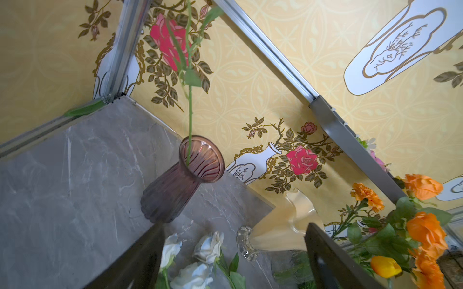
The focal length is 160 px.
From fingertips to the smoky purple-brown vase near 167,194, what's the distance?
About 27.7 centimeters.
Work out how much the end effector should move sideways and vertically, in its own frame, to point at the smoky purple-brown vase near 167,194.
Left: 13.3 centimeters, down: 15.5 centimeters.
